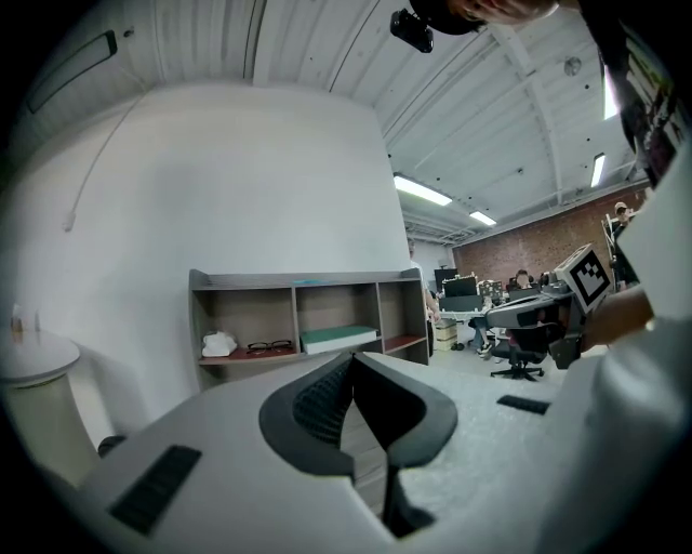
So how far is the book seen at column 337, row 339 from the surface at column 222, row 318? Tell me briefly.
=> Approximately 41.4cm.
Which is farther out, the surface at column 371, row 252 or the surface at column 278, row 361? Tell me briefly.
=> The surface at column 371, row 252 is the more distant one.
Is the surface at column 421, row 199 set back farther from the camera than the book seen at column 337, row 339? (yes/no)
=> Yes
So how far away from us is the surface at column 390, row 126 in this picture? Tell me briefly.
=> The surface at column 390, row 126 sits about 130.0cm away.
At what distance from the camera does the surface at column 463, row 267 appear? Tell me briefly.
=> Depth: 464.2cm.
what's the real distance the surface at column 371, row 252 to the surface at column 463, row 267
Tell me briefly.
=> 528.6cm or so.
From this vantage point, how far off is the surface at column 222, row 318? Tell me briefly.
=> It's about 48.2cm away.
